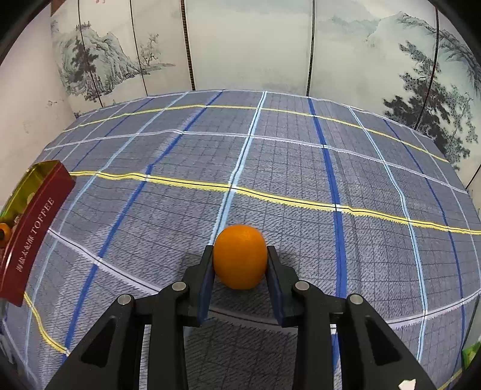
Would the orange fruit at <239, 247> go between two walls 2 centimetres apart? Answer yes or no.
no
